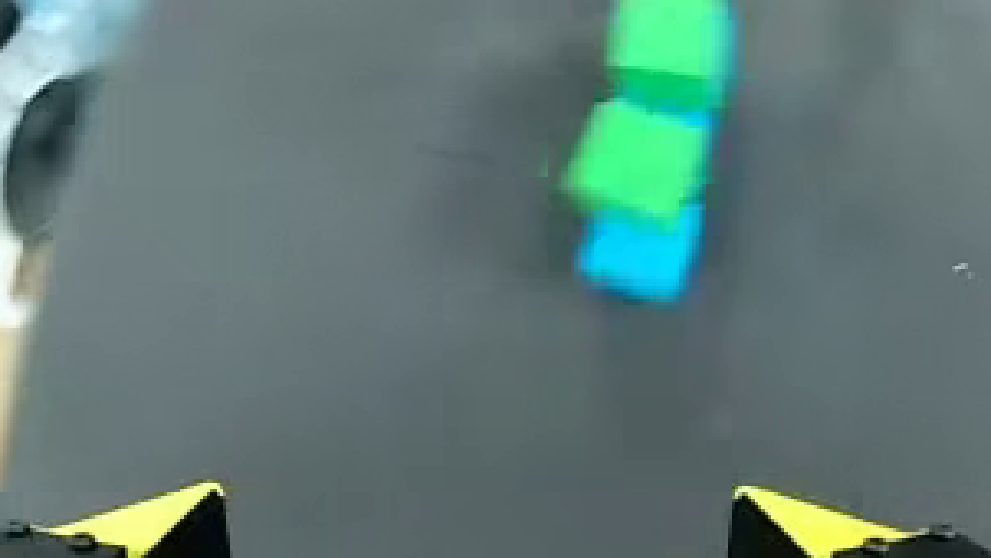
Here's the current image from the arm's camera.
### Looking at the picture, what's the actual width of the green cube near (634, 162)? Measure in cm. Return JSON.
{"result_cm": 3.7}

